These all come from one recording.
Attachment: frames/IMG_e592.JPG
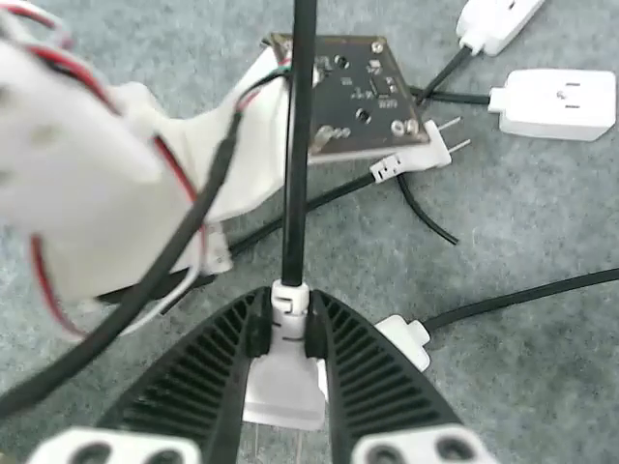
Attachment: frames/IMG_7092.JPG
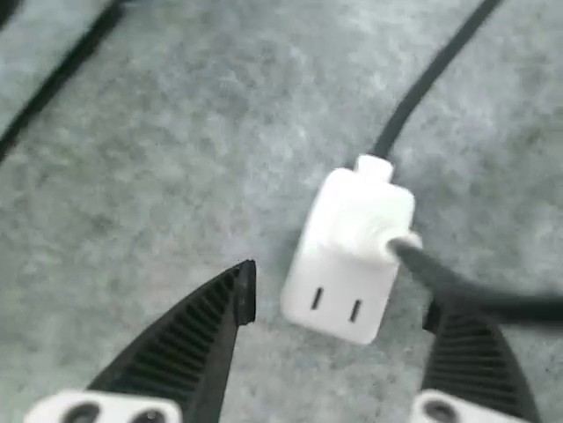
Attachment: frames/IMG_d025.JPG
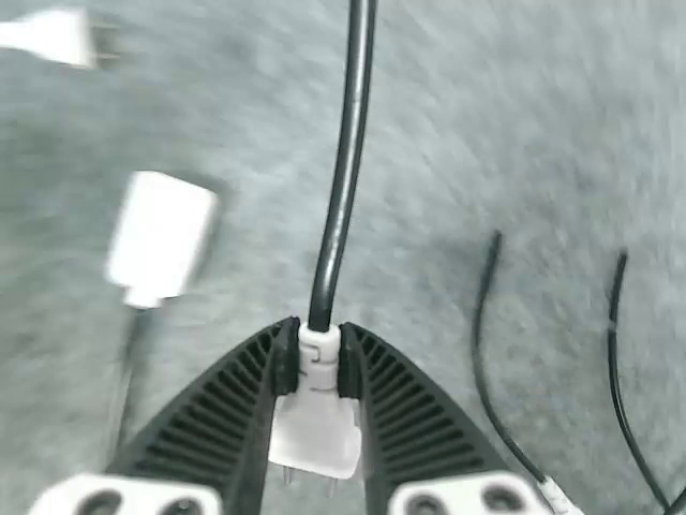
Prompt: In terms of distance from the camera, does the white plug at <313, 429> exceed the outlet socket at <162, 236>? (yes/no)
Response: no

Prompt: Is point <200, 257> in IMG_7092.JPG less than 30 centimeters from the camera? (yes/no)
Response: yes

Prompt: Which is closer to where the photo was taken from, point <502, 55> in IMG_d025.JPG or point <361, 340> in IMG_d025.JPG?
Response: Point <361, 340> in IMG_d025.JPG, it seems.

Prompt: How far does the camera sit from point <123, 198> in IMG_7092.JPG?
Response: Estimated at 14.5 centimeters.

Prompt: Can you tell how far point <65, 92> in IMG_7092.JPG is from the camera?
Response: Around 14.5 centimeters.

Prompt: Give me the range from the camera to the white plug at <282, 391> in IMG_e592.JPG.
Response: Roughly 12.4 centimeters.

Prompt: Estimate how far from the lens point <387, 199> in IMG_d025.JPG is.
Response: Approximately 23.8 centimeters.

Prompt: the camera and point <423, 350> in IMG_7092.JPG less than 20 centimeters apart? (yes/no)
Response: yes

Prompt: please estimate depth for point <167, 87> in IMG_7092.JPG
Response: Somewhere near 14.3 centimeters.

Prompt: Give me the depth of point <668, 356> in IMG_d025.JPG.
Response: Around 24.8 centimeters.

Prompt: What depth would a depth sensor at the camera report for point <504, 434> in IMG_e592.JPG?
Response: Roughly 20.5 centimeters.

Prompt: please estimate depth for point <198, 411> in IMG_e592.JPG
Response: Somewhere near 8.4 centimeters.

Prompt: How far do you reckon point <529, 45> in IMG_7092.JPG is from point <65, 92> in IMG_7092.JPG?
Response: Around 16.2 centimeters.

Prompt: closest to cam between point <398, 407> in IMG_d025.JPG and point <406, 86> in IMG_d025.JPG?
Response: It looks like point <398, 407> in IMG_d025.JPG is nearer.

